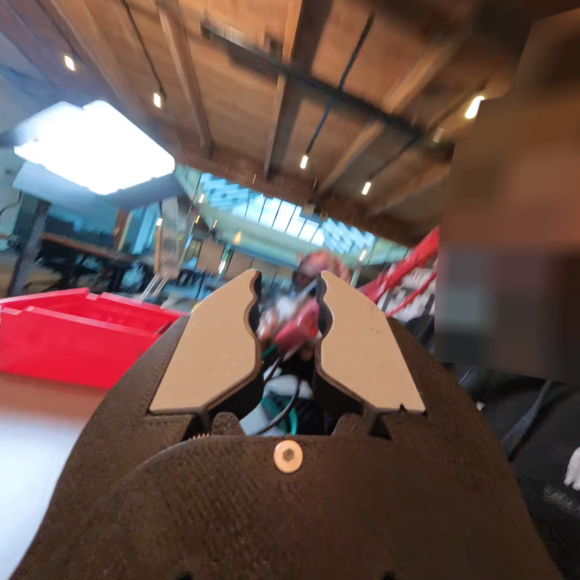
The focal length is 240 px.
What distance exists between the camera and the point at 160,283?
4.348 feet

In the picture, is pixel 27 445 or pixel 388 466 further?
pixel 27 445

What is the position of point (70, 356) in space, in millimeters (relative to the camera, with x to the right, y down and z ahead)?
(-328, 100, 364)

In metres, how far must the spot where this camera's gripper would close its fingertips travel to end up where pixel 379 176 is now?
4.848

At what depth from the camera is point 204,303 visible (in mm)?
100

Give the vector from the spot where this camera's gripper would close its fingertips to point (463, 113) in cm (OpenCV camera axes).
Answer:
(184.6, -187.2, 244.4)

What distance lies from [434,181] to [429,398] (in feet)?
14.043

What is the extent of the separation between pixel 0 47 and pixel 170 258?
19.748 feet

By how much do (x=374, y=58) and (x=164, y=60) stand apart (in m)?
2.747

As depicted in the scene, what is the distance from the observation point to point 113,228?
4949 mm

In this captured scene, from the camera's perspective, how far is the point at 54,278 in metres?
3.878

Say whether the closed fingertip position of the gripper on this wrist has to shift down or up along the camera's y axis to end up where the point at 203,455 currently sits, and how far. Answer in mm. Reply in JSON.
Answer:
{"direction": "down", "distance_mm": 43}

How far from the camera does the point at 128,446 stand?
5.4 cm

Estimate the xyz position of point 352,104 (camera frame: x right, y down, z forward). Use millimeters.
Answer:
(628, -1865, 2448)

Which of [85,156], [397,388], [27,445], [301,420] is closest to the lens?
[397,388]

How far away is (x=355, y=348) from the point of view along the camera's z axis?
80 mm

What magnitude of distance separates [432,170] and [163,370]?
4520 mm

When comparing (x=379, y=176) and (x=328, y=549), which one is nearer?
(x=328, y=549)

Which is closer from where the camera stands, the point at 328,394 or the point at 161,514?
the point at 161,514

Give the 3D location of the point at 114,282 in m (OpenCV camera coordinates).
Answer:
(-2.750, -0.116, 3.810)

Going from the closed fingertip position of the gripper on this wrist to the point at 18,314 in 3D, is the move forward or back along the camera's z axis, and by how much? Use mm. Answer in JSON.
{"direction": "forward", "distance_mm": 195}

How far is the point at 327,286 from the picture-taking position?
11.2cm

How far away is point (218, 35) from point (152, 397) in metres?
3.307

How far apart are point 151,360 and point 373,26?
318.8cm

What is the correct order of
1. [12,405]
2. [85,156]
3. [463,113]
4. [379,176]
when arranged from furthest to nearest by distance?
[379,176] → [463,113] → [85,156] → [12,405]

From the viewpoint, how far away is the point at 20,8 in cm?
314.8

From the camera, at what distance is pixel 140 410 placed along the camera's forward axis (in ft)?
0.202
